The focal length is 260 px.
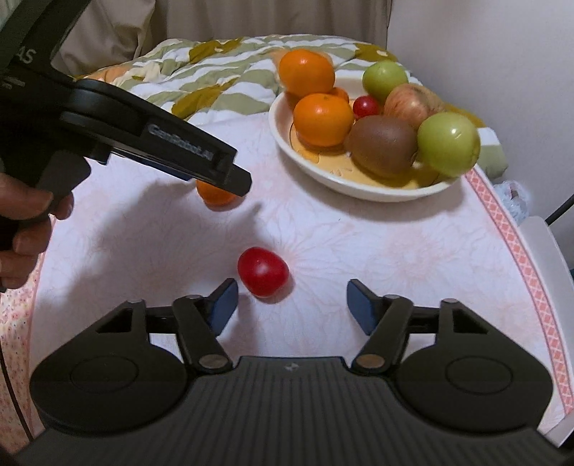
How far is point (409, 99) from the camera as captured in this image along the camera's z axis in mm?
210

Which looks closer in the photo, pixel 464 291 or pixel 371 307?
pixel 371 307

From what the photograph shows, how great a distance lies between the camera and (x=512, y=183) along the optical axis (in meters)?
0.576

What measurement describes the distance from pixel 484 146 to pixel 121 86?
1045 millimetres

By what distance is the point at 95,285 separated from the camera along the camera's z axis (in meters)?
0.175

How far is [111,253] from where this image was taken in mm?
193

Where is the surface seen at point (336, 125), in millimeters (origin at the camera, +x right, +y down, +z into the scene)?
(41, -85, 226)

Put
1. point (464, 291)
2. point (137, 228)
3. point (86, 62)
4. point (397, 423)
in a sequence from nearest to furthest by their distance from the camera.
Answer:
point (397, 423) → point (464, 291) → point (137, 228) → point (86, 62)

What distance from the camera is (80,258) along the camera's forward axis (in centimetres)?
18.8

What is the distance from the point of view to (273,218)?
0.214 m

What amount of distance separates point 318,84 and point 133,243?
0.226 m

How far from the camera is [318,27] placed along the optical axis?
44.25 inches

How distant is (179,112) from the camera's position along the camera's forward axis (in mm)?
616

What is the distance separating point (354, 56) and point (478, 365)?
3.389 ft

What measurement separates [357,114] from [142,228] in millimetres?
247

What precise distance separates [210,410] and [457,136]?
21.4 cm

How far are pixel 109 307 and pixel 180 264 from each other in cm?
7.1

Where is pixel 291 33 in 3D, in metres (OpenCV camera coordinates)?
(0.006, -0.962, 1.131)

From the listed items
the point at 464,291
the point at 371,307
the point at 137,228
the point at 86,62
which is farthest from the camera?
the point at 86,62

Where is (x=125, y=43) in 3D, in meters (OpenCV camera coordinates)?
(-0.805, -0.866, 0.902)

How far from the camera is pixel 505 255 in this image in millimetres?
185

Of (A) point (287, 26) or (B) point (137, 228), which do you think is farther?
(A) point (287, 26)

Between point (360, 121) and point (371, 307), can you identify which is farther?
point (360, 121)
